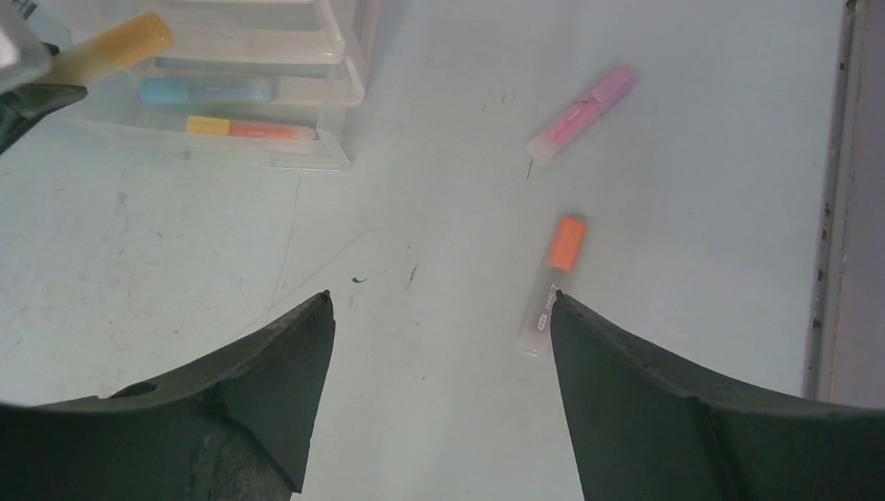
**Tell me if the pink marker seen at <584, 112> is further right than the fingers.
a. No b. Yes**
b

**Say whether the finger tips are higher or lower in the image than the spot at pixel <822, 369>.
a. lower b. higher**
b

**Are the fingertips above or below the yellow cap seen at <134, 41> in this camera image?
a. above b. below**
b

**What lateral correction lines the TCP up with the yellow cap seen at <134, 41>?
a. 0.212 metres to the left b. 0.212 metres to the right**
a

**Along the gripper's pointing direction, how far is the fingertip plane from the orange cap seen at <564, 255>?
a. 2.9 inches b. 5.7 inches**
b

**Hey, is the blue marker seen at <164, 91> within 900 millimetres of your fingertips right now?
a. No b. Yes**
b

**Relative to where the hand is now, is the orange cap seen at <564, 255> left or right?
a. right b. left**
a

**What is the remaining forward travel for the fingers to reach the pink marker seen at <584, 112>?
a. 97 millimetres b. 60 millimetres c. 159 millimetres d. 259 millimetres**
d

